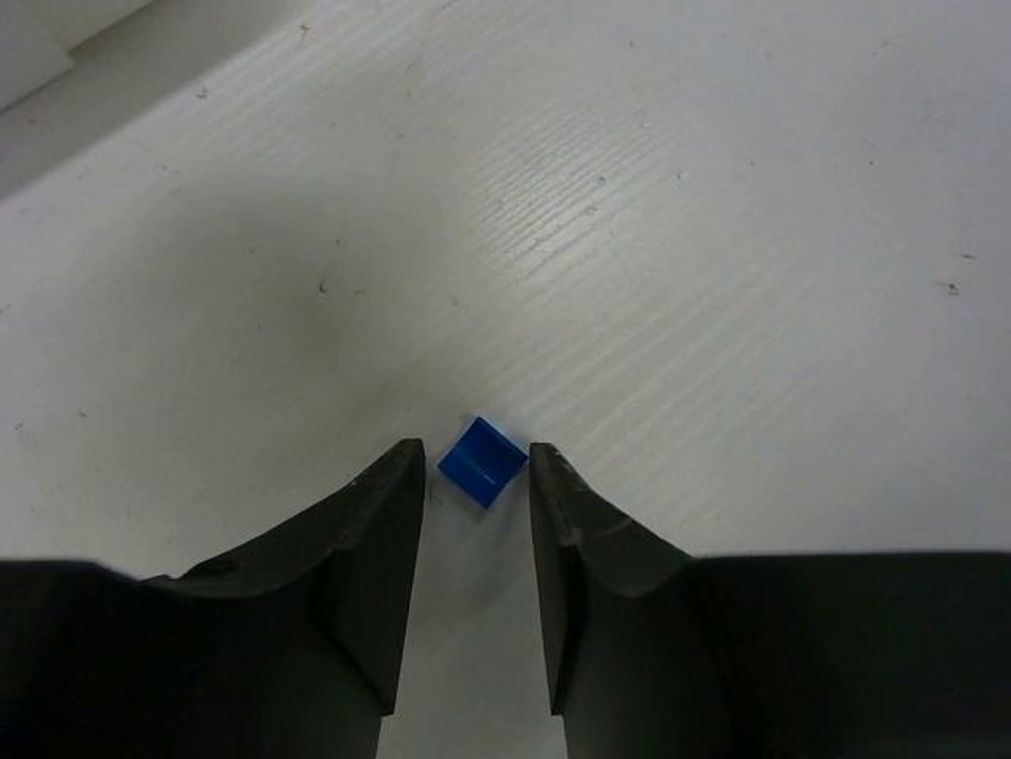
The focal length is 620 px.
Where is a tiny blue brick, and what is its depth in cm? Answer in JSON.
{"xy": [482, 462], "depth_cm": 15.0}
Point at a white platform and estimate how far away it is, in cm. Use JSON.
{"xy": [672, 237], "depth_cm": 16.5}
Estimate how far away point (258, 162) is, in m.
0.16
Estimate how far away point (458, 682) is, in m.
0.15
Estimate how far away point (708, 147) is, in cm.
16.9
